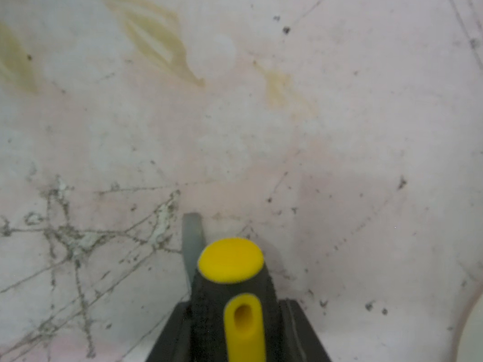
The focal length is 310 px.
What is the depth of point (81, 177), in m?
0.094
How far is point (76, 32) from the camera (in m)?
0.088
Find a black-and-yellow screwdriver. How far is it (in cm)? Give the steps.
Pixel: (231, 271)
Opposite edges: (193, 331), (280, 331)
Span in the image = 280 - 193 = 87 px
Real span ≈ 2.3 cm
Depth = focal length × real span / span in the image = 310 × 2.3 / 87 = 8.2 cm
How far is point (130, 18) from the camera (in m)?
0.089
